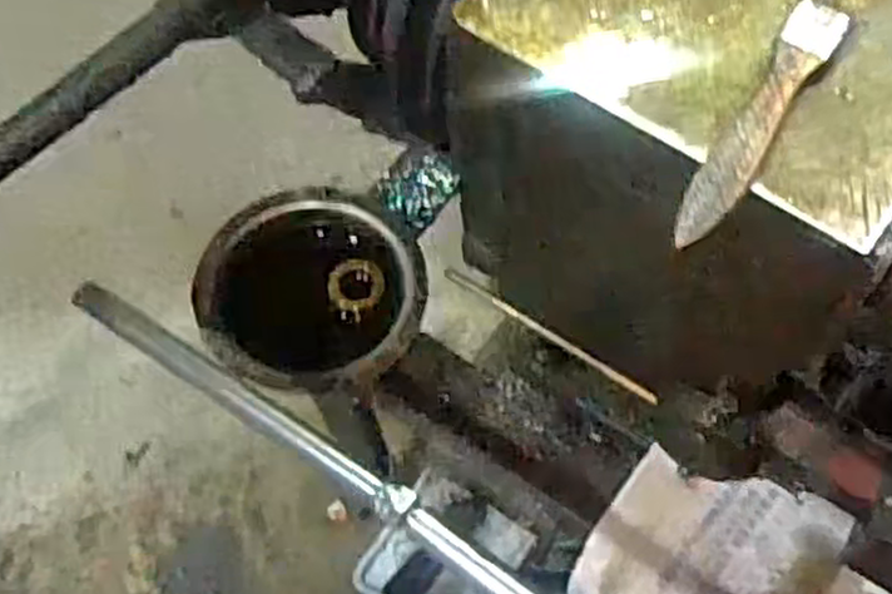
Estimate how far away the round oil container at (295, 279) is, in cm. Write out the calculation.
Endpoints: (191, 290), (427, 290)
True size ≈ 14.8 cm
Apparent size = 427 - 191 = 236 px
Focal length ≈ 960 px
Distance from the camera = focal length * true size / apparent size = 960 * 14.8 / 236 = 60.2 cm
